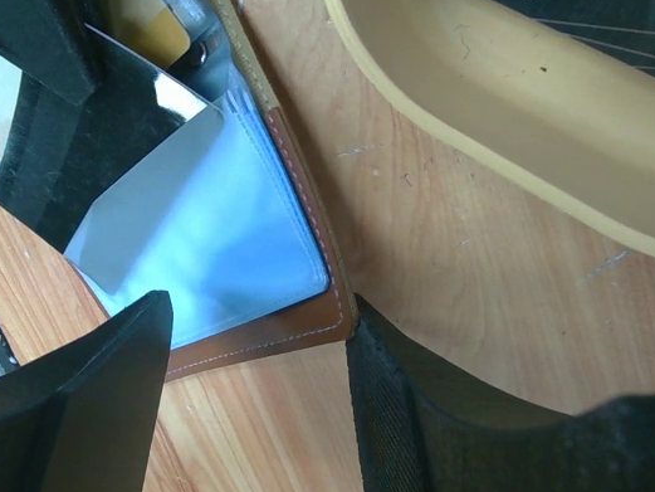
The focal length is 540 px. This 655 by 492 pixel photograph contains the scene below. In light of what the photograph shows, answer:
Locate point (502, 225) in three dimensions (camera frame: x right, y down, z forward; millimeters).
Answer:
(40, -5, 131)

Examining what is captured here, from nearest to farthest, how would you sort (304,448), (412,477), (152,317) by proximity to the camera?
(412,477), (152,317), (304,448)

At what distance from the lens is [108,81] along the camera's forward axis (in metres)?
0.129

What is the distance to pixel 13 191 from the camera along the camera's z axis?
0.538ft

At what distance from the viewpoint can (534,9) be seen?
0.102 metres

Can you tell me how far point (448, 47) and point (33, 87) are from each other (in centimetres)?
10.8

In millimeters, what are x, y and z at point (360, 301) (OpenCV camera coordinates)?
(8, 14, 136)

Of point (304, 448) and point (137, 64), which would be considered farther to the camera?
point (304, 448)

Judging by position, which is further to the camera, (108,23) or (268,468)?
(268,468)

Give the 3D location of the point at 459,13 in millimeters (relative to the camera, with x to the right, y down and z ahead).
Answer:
(27, -48, 112)

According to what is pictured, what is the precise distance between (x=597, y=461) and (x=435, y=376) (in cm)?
5.1

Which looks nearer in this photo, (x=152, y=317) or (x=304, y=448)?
(x=152, y=317)

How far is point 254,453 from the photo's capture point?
0.192m

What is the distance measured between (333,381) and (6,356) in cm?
15.6

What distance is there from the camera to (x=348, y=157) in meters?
0.137

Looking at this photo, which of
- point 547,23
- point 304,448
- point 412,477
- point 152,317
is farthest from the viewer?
point 304,448

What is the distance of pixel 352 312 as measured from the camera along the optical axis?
130 millimetres

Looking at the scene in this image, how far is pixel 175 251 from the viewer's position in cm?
14.9

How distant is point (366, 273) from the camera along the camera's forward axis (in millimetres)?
148

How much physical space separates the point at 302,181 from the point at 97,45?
59 mm

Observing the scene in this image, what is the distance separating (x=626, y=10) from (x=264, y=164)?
7.6 cm

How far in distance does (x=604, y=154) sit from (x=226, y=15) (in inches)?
3.53

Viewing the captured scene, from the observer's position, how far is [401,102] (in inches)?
3.29
